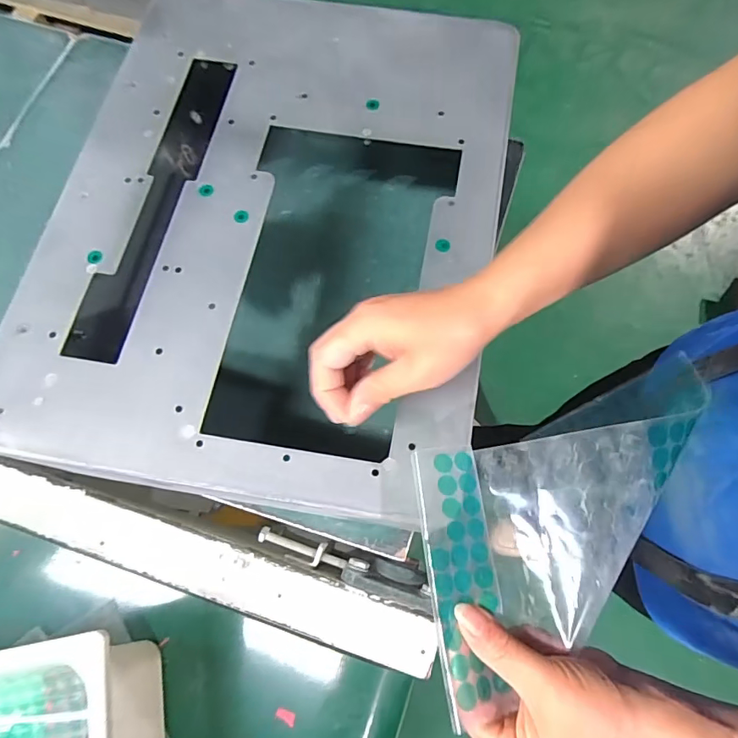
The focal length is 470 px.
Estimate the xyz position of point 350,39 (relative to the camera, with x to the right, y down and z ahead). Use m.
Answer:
(-0.013, -0.290, 0.443)

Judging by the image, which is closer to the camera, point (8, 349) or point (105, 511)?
point (8, 349)

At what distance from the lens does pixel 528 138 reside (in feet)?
4.585

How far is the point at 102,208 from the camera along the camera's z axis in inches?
15.81

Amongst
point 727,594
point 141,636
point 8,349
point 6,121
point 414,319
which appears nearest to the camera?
point 414,319

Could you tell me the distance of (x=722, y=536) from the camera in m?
0.318

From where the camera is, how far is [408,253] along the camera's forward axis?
1.697ft

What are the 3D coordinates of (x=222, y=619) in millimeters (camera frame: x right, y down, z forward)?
(-123, 214, 399)

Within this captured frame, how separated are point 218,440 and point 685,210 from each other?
32.1cm

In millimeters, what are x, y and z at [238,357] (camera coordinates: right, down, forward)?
(-128, -9, 486)

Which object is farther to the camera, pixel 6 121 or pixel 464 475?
pixel 6 121

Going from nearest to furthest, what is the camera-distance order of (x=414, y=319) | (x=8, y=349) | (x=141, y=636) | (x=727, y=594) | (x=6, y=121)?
(x=414, y=319) → (x=727, y=594) → (x=8, y=349) → (x=141, y=636) → (x=6, y=121)

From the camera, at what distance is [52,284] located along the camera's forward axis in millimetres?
379

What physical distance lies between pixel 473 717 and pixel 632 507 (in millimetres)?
135

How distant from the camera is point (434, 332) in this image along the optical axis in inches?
9.91

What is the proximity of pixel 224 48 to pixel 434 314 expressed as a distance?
1.193ft

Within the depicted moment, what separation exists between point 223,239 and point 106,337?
0.554ft

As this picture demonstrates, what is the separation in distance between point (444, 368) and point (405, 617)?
0.246m

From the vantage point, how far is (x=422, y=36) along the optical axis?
1.442ft

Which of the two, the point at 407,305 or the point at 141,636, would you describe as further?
the point at 141,636

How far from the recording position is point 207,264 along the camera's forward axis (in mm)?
374

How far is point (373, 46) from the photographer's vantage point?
440 mm

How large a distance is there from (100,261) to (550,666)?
406 millimetres
